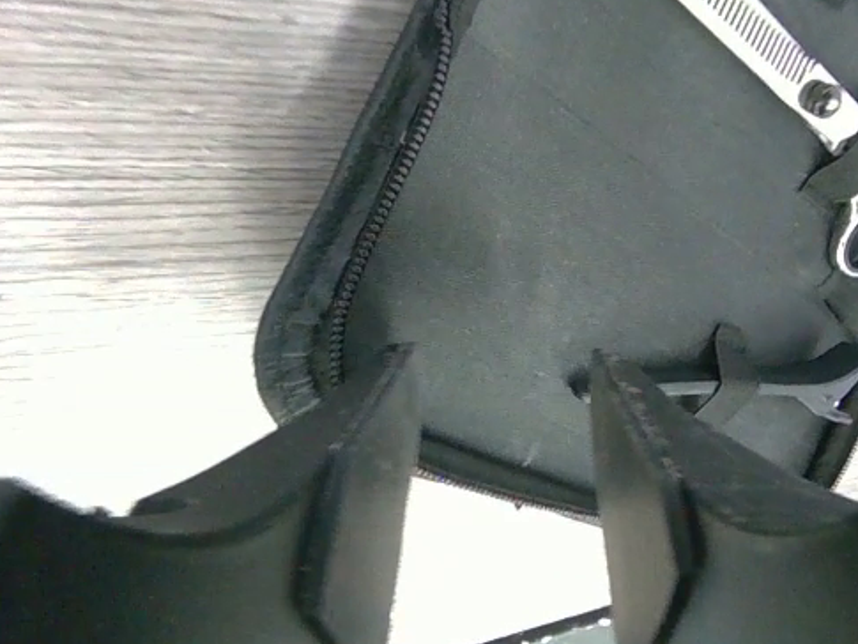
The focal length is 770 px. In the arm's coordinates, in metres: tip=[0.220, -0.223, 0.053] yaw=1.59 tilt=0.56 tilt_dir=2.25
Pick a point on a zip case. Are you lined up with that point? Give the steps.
Zip case: pixel (699, 154)
Where the gripper would land: (435, 284)
Offset right in the image ~ 0.071 m
Offset up in the image ~ 0.020 m
Image right, in the arm's axes = (cos(yaw), sin(yaw)) = (cos(1.59), sin(1.59)) = (-0.019, 1.000)
Image up, in the arm's axes = (-sin(yaw), cos(yaw)) = (-1.000, -0.019)
Move = offset right * image right + offset up * image up = 0.071 * (-0.019, 1.000) + 0.020 * (-1.000, -0.019) = (-0.021, 0.071) m
New position = tip + move = (0.220, -0.223) + (-0.021, 0.071) = (0.199, -0.152) m
Length of the move = sqrt((-0.021)**2 + 0.071**2) = 0.074 m
Lined up (within 0.02 m)? 0.074 >= 0.02, so no
